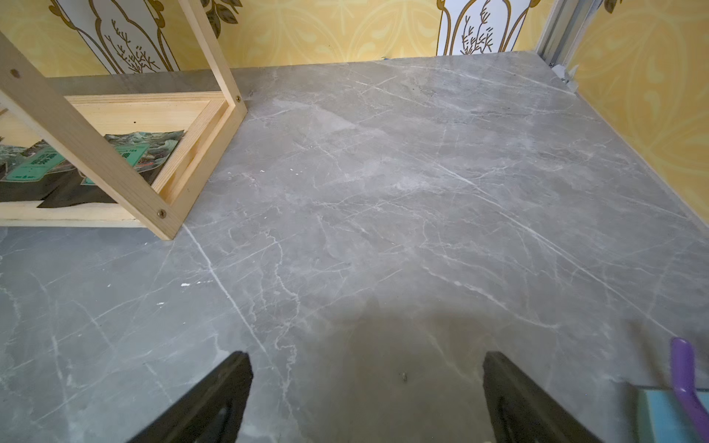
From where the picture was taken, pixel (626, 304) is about 15.6cm away.
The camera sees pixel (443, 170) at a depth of 23.4cm.
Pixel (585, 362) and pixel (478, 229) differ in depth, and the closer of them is pixel (585, 362).
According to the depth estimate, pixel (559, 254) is 17.8cm from the camera.
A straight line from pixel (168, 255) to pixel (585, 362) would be 28.7cm long.
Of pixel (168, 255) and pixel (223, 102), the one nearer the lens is pixel (168, 255).
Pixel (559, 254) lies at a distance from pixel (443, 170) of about 10.9cm.
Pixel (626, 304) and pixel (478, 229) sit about 9.4cm from each other.
